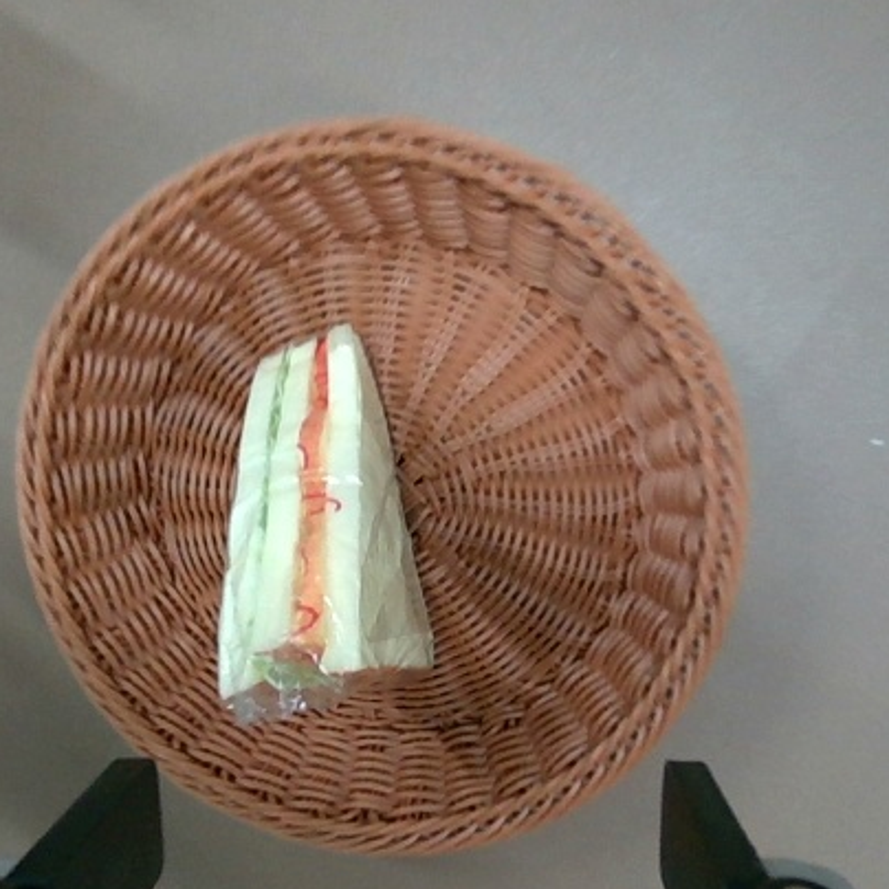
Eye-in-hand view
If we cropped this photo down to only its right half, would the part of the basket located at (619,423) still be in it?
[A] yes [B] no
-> A
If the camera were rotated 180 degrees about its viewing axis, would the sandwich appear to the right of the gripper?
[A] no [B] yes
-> B
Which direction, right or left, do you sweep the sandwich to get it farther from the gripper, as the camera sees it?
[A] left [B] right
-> A
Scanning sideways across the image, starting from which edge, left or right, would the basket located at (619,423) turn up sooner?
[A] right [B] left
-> A
